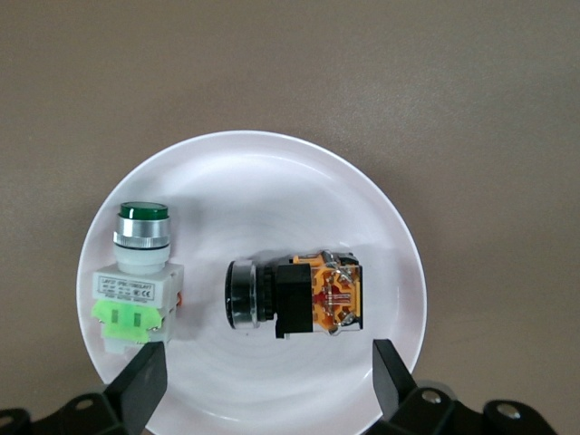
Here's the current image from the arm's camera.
Would a rightward sideways sweep of the gripper, in the camera's view, be the direction that could clip the green switch at (136, 276)?

No

If a pan meant to centre the green switch at (136, 276) went the wrong way, which edge of the view would the green switch at (136, 276) drift toward, left or right?

Left

